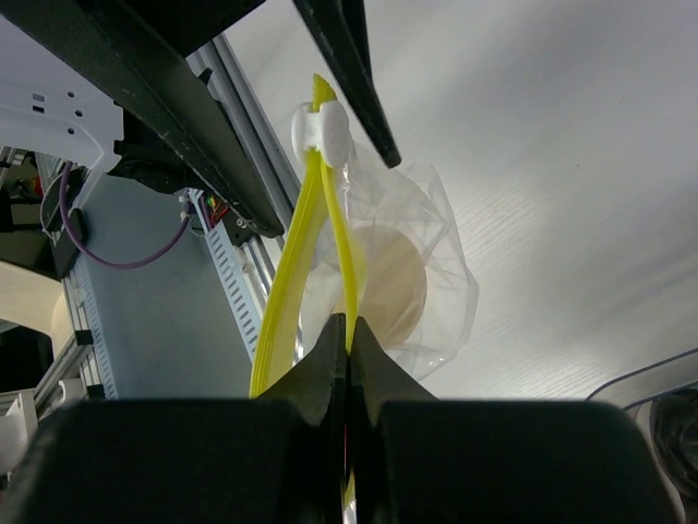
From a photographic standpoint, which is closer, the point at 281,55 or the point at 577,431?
the point at 577,431

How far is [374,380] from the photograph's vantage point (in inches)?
3.41

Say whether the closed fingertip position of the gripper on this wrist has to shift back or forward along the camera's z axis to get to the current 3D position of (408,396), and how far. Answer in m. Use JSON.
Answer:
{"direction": "back", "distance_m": 0.072}

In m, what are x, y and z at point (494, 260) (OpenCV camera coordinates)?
(0.110, -0.005, 0.332)

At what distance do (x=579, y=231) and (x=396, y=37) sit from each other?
0.800 feet

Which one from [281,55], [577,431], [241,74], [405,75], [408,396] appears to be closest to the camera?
[577,431]

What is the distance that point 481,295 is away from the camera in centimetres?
33.7

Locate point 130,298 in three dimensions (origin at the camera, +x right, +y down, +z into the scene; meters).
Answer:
(-0.359, 0.051, 0.683)

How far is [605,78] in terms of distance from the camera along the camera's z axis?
290 mm

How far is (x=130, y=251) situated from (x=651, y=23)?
27.84 inches

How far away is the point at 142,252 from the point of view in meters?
0.67

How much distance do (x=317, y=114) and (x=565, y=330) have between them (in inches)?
10.55

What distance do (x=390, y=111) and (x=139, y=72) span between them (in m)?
0.32

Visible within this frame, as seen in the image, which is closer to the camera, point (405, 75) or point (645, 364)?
point (645, 364)

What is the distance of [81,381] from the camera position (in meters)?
0.80

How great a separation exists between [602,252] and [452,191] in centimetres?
12.3

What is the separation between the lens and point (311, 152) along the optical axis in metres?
0.10

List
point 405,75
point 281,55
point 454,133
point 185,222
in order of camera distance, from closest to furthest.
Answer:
point 454,133 → point 405,75 → point 281,55 → point 185,222

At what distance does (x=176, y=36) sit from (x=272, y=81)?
1.250 ft

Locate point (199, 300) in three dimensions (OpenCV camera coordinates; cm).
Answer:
(-20.5, 4.5, 56.8)

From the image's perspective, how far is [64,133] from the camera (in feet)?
1.21

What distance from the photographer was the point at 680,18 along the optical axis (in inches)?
10.50

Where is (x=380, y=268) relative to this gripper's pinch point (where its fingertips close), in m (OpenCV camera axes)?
(0.011, -0.019, 0.005)

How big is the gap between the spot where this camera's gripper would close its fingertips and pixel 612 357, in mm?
221

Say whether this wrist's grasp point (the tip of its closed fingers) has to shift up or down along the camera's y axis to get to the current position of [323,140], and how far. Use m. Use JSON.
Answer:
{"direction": "up", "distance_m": 0.048}

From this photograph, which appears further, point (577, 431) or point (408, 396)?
point (408, 396)

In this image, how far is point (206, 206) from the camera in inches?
22.34
